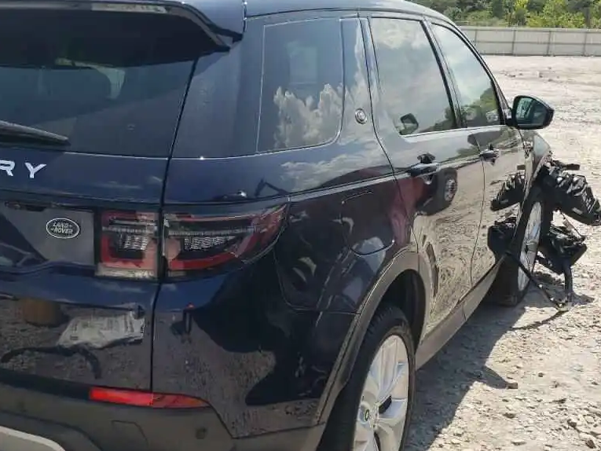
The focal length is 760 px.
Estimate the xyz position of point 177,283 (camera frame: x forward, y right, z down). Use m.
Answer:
(1.96, -0.32, 0.15)

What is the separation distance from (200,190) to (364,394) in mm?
1066

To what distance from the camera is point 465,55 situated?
4.21 m

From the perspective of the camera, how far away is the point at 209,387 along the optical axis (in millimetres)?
2022

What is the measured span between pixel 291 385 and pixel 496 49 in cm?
5935

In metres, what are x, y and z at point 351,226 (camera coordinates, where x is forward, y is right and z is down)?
(2.41, 0.16, 0.00)

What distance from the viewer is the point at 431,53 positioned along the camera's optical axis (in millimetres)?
3648

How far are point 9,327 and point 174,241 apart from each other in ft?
1.80

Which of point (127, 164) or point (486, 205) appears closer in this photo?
point (127, 164)

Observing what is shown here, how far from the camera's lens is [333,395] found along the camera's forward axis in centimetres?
234

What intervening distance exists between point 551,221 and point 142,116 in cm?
450

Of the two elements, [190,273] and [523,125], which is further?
[523,125]

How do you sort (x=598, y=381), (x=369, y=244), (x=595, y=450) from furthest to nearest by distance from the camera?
(x=598, y=381) > (x=595, y=450) > (x=369, y=244)

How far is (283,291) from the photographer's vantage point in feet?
6.98

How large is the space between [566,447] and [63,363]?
2490mm

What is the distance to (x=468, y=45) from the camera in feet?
14.1

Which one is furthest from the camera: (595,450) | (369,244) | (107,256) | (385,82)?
(595,450)

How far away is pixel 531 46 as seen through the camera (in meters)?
58.6

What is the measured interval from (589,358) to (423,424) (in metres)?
1.42

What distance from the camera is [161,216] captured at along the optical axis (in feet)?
6.36

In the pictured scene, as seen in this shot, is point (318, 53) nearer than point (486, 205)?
Yes

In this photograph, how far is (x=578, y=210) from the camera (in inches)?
227

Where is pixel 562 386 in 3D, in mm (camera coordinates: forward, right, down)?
(4194, 1382, 854)
